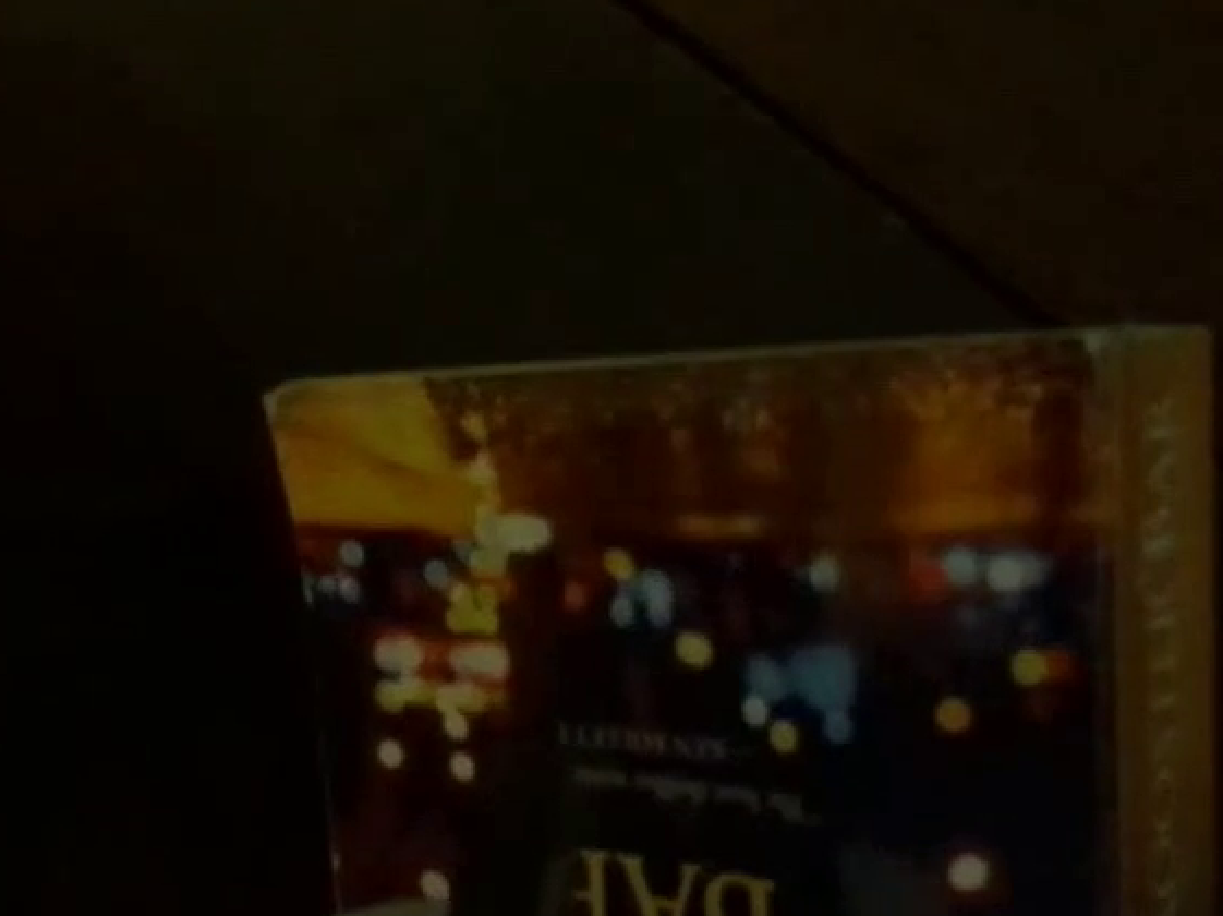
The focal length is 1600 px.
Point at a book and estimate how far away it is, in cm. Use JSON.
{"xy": [766, 616], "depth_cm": 16.6}
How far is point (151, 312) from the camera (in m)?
0.246
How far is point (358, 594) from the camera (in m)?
0.195
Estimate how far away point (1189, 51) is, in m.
0.164
